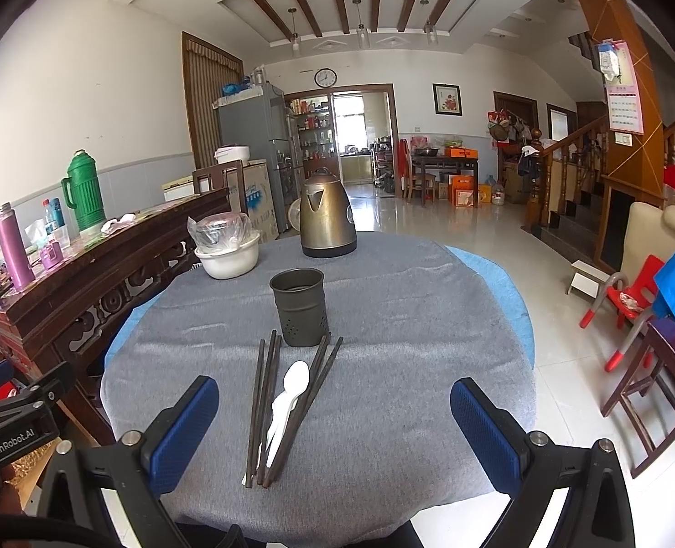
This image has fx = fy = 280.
Measured from the camera, the dark metal utensil holder @ column 301, row 306 is 366 mm away.
Measured from the camera, the bagged pot @ column 228, row 248 is 610 mm away.
Measured from the camera, the grey tablecloth @ column 397, row 340 is 391 mm away.
Measured from the camera, the brass kettle @ column 327, row 219 is 667 mm away.
Measured from the camera, the point at column 389, row 429 is 260 mm away.
Measured from the camera, the point at column 347, row 253 is 714 mm away.
In camera coordinates, the point at column 364, row 319 has a depth of 446 mm.
Of the point at column 304, row 64 and the point at column 505, row 419, the camera is farther from the point at column 304, row 64.
